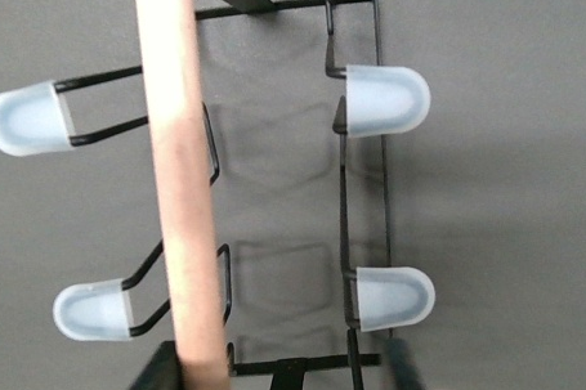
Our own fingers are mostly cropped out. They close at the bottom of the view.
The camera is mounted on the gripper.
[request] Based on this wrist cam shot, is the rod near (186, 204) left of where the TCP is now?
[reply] yep
